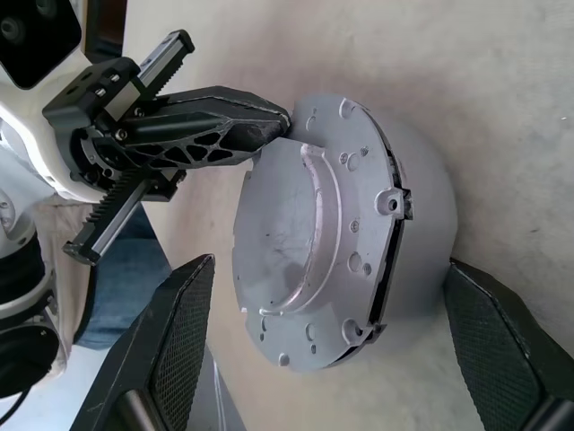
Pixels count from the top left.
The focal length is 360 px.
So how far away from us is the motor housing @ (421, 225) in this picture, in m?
About 0.087 meters
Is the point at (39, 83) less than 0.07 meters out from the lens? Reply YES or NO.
NO
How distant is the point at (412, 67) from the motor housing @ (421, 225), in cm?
About 6.4 centimeters
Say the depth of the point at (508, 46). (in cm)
About 9.5 centimeters
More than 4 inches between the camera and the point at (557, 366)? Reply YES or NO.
NO
